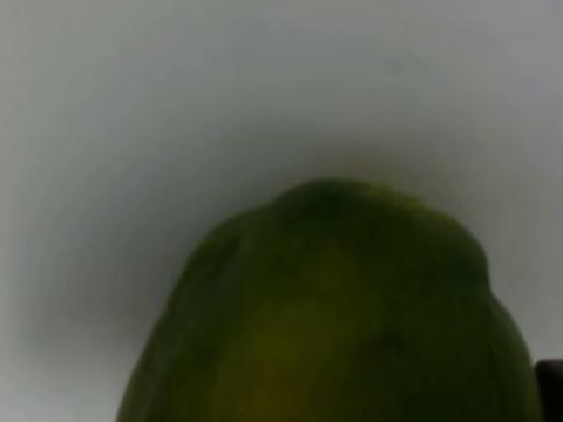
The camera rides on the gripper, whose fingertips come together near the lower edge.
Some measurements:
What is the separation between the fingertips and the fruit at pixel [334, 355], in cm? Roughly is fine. About 3 centimeters from the fruit at pixel [334, 355].
